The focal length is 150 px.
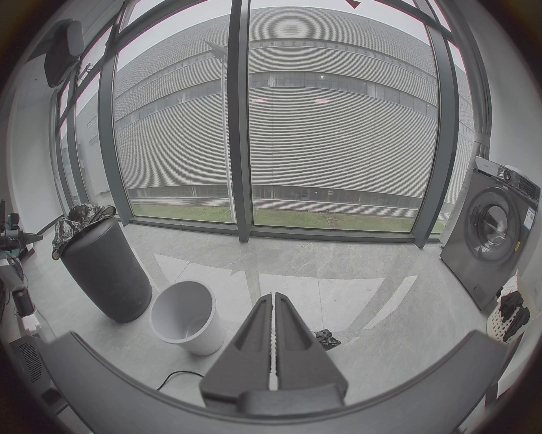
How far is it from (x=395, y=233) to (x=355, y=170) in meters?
0.617

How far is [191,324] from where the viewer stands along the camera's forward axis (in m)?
0.442

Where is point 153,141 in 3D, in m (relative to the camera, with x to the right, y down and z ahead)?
(-0.932, -0.600, 0.888)

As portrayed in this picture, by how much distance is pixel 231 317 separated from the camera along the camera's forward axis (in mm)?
508

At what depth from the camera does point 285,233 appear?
0.984m

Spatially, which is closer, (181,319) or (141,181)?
(181,319)

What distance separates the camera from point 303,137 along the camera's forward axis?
768 mm

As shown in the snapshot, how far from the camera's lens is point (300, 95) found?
25.80 inches

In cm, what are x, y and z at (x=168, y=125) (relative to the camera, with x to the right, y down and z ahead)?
(-73.9, -66.9, 82.0)

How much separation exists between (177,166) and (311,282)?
1177 millimetres

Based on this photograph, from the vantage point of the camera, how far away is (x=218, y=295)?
1.960 ft

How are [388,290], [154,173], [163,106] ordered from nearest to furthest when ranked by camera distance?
1. [388,290]
2. [163,106]
3. [154,173]

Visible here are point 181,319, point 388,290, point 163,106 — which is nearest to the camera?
point 181,319

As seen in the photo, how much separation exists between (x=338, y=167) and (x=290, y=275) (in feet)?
2.219

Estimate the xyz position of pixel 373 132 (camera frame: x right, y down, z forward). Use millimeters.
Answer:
(600, -497, 672)

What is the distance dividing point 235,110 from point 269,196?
1.803ft

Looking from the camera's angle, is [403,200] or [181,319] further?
[403,200]

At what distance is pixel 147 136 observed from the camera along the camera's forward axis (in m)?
0.871

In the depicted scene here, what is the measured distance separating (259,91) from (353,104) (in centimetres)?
53.3

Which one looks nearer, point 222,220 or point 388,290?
point 388,290

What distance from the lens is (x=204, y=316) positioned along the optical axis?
46.9cm

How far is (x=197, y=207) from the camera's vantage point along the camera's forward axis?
1.104 m

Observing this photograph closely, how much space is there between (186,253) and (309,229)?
0.849 metres
